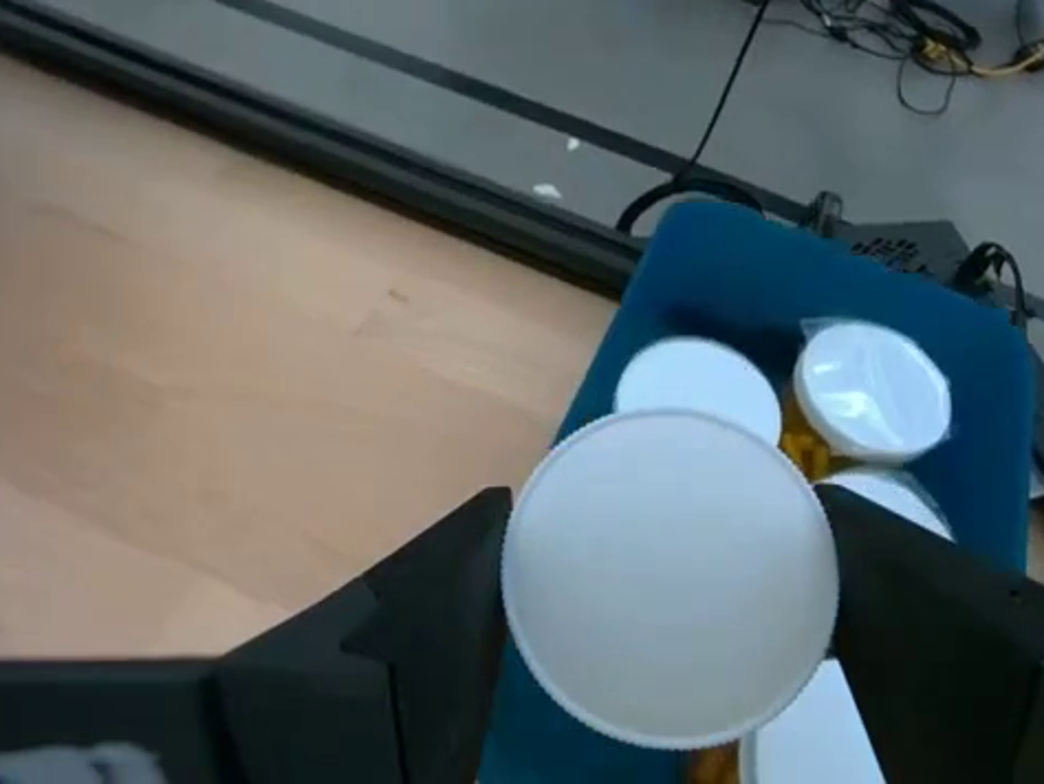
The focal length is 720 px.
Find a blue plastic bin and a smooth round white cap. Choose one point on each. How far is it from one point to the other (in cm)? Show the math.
Blue plastic bin: at (741, 276), depth ≈ 23.0 cm
Smooth round white cap: at (686, 375), depth ≈ 19.5 cm
Offset in the image plane ≈ 4.0 cm
Depth offset = 23.0 − 19.5 = 3.5 cm
Distance = √(offset in the image plane² + depth offset²) = √(4.0² + 3.5²) = 5.3 cm
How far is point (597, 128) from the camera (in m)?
1.673
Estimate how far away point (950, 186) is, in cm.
176.1
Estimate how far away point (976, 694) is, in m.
0.066
